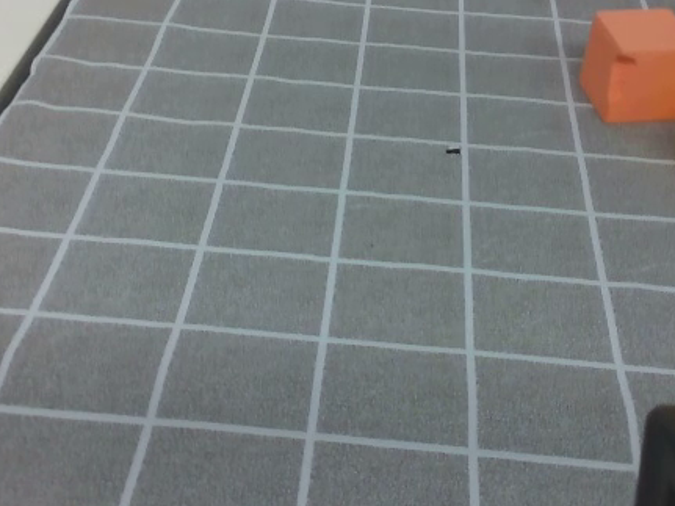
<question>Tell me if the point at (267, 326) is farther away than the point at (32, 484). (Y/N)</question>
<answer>Y</answer>
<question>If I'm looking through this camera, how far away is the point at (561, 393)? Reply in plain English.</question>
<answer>Close to 30.5 centimeters.</answer>
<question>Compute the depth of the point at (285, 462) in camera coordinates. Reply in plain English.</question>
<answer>About 28.1 centimeters.</answer>
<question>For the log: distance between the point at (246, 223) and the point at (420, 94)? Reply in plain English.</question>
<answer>~12.2 centimeters</answer>
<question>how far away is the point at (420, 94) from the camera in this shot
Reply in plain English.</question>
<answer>Looks like 43.9 centimeters.</answer>
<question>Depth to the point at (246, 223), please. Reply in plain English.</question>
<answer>Looks like 36.4 centimeters.</answer>
